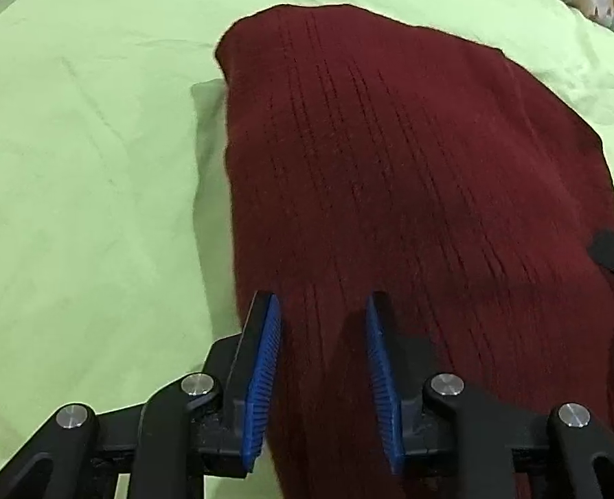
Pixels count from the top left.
For this image, determine the depth of pixel x=35, y=241.
169 millimeters or so.
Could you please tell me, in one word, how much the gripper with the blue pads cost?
Unknown
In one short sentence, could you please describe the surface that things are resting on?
It is a surface covered with a light green sheet.
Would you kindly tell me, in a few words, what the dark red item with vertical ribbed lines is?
A knitted garment, likely a sweater
